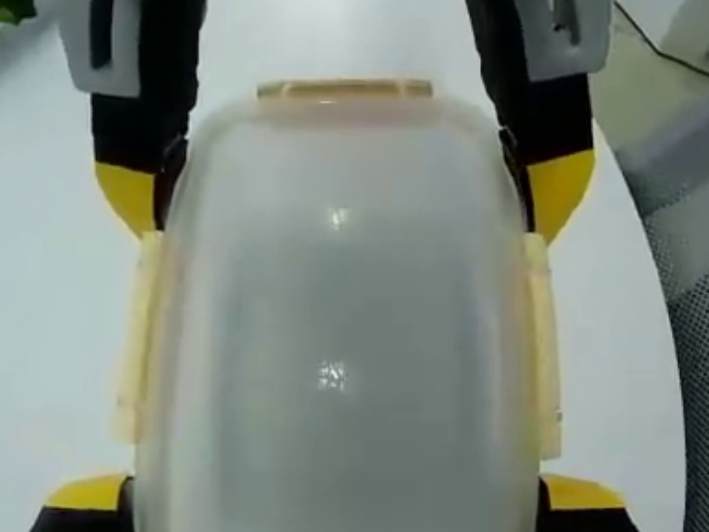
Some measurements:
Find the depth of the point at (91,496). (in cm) 6.7 cm
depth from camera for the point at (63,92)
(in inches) 9.9 in
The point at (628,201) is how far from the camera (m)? 0.196 m
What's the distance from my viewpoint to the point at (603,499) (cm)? 7.4 cm
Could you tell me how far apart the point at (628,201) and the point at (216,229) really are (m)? 0.230 m
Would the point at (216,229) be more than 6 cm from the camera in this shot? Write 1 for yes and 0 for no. 1
